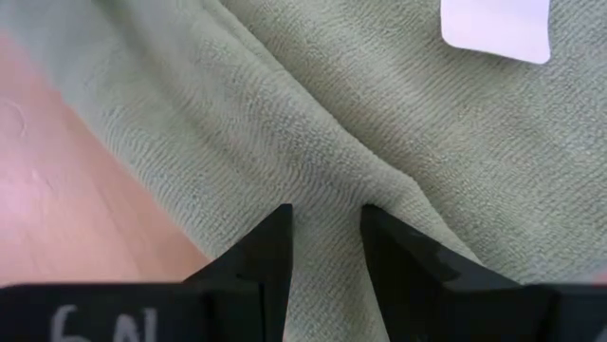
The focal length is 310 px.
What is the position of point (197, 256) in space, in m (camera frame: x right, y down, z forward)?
(-0.044, 0.034, 0.127)

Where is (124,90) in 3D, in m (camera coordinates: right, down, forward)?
(-0.075, -0.034, 0.128)

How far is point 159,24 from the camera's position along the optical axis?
0.124m

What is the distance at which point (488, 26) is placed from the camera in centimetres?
11.1

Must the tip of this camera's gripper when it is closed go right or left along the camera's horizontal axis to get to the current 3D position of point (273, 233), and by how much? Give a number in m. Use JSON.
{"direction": "left", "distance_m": 0.018}

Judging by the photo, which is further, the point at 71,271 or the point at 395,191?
the point at 71,271

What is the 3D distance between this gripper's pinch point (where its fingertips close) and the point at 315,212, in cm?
0.9

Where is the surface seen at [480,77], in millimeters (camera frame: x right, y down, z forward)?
(66, -36, 114)

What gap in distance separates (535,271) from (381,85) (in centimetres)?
8.5

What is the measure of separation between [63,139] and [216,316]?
0.477ft

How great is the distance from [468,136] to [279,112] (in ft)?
0.229

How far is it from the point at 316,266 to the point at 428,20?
0.334 ft

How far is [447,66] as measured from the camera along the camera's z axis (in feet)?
0.380

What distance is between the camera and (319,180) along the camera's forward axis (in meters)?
0.112

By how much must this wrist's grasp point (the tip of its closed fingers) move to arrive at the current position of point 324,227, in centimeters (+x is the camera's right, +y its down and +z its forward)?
(-0.3, 0.2, 0.5)

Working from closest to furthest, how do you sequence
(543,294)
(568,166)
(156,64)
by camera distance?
(543,294) → (568,166) → (156,64)

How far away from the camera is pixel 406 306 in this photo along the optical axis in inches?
2.85

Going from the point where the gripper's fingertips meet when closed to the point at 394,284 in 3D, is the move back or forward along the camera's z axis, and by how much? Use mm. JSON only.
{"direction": "back", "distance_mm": 31}

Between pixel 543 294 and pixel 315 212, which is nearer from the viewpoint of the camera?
pixel 543 294

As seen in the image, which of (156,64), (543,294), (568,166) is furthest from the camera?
(156,64)

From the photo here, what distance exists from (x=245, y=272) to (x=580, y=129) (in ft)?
0.406

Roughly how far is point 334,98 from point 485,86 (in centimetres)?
5.6

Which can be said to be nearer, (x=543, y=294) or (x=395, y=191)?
(x=543, y=294)

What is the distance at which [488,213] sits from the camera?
109 mm

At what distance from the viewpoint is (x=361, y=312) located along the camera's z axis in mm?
112

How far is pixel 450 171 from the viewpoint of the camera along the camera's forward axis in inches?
4.38

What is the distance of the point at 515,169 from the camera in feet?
0.363
